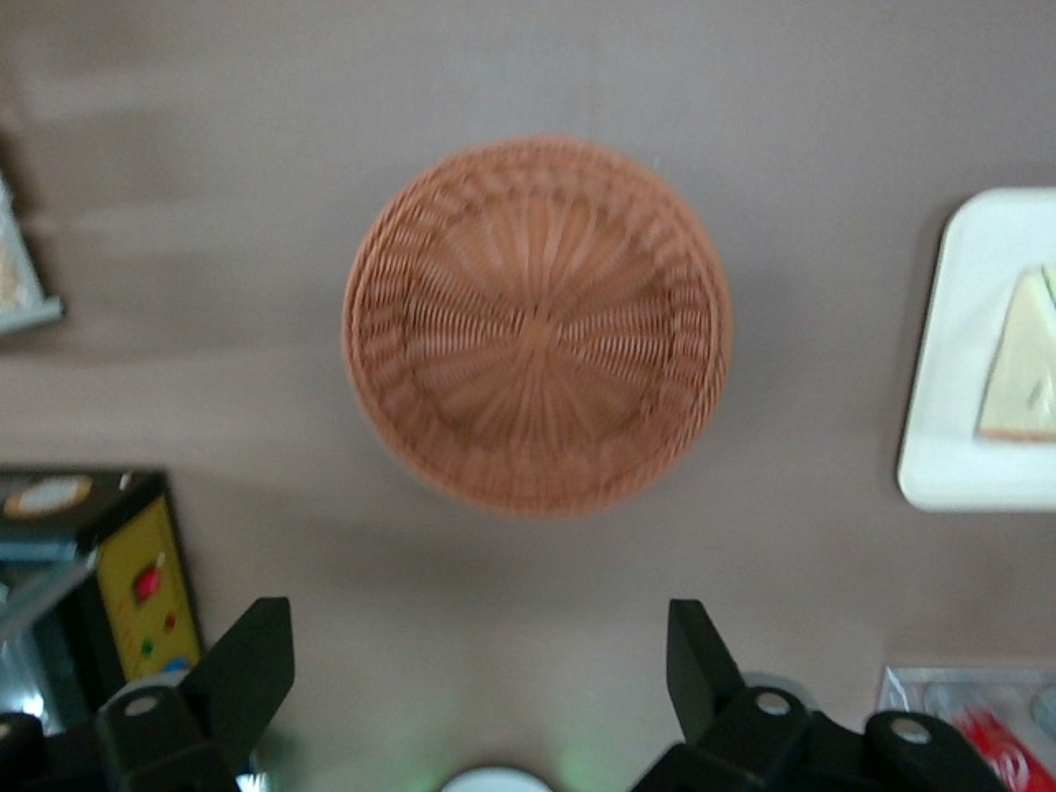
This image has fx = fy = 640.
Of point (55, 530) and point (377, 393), point (377, 393) is lower.
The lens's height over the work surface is 52.7cm.
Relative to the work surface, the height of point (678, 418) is 4.7cm.
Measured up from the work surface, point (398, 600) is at 0.0cm.
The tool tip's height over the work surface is 39.2cm.
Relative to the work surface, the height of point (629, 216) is 2.6cm.
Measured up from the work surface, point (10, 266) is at 3.0cm.
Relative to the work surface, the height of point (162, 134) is 0.0cm.
